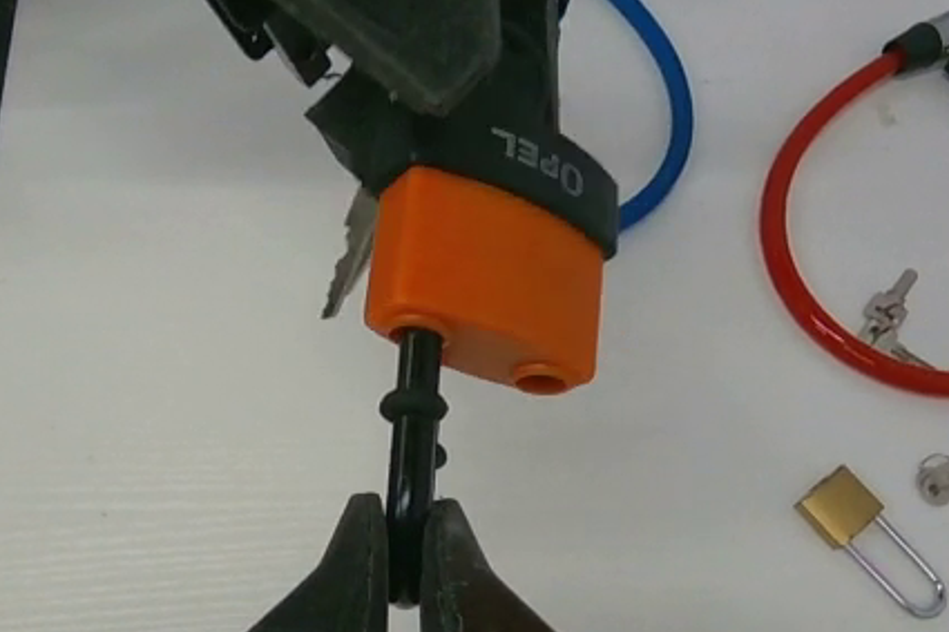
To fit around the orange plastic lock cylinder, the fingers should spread four centimetres.
